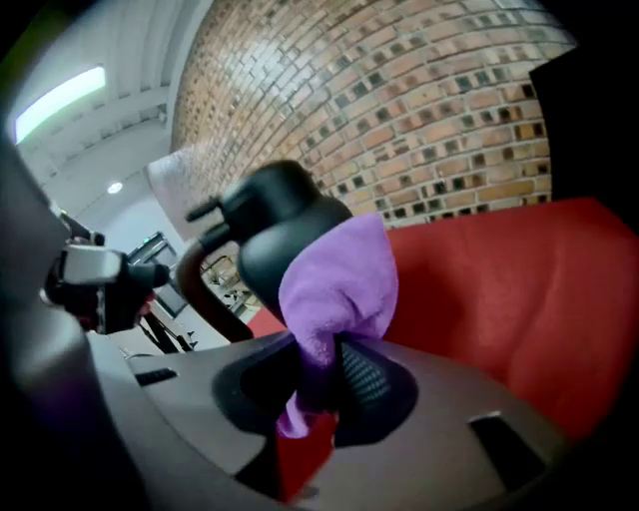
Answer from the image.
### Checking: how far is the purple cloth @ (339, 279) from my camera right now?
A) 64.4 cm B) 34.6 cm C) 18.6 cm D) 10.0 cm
D) 10.0 cm

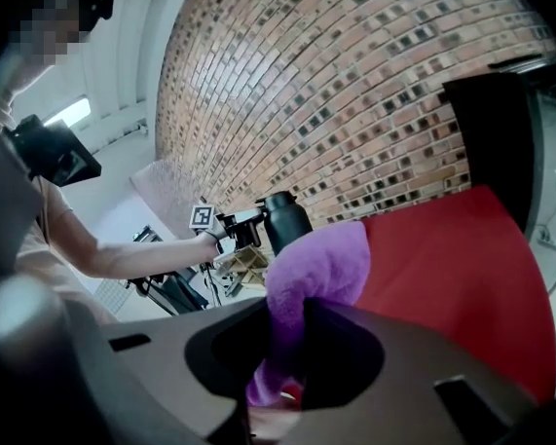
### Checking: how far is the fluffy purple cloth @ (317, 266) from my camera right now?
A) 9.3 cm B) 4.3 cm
A) 9.3 cm

